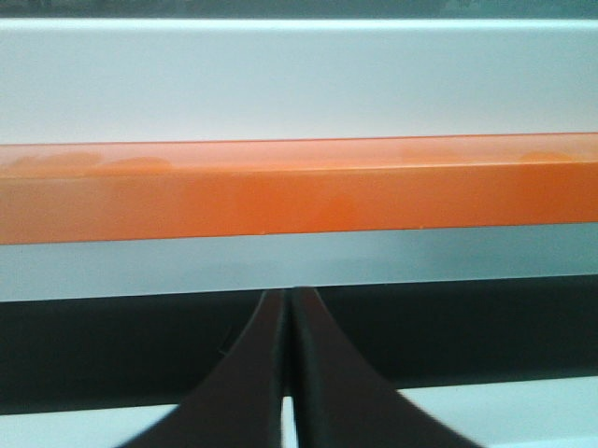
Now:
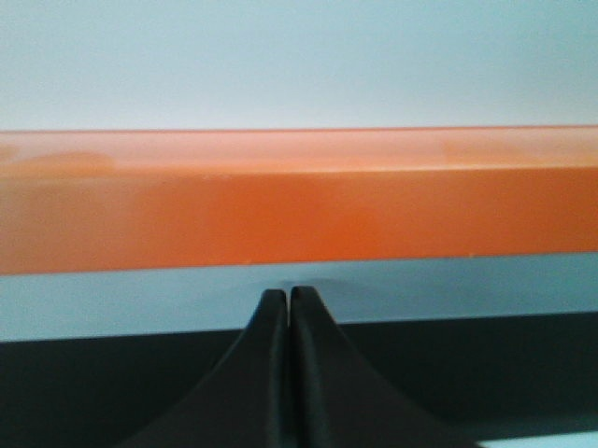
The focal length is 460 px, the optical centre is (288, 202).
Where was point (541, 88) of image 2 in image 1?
[486, 90]
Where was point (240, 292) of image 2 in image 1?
[256, 249]
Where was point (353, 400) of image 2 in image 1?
on the gripper
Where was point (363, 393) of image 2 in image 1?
on the gripper
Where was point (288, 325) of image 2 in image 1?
on the gripper
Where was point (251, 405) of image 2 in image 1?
on the gripper
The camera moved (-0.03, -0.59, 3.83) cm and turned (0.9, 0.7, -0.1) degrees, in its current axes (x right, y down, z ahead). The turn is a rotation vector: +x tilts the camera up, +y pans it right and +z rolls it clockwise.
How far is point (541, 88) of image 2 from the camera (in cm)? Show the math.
Same point in image 1: (486, 90)
Lens distortion: small
With the camera's turn undone = (486, 90) rotated by (-0.9, -0.7, 0.1) degrees = (479, 99)
Disparity in x = 479 - 541 = -62 px
Pixels from centre = 479 - 288 = 191 px
Depth = (focal length · move right - pixels from centre · move ahead) / disparity = (460 · (-0.03) - 191 · 3.83) / (-62) = (-13.8 - 731.53) / (-62) = -745.33 / (-62) = 12.0 cm
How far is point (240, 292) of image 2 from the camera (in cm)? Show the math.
Same point in image 1: (256, 249)
Lens distortion: small
With the camera's turn undone = (256, 249) rotated by (-0.9, -0.7, 0.1) degrees = (250, 256)
Disparity in y = 256 - 292 = -36 px
Pixels from centre = 256 - 202 = 54 px
Depth = (focal length · move down - pixels from centre · move ahead) / disparity = (460 · (-0.59) - 54 · 3.83) / (-36) = (-271.4 - 206.82) / (-36) = -478.22 / (-36) = 13.3 cm
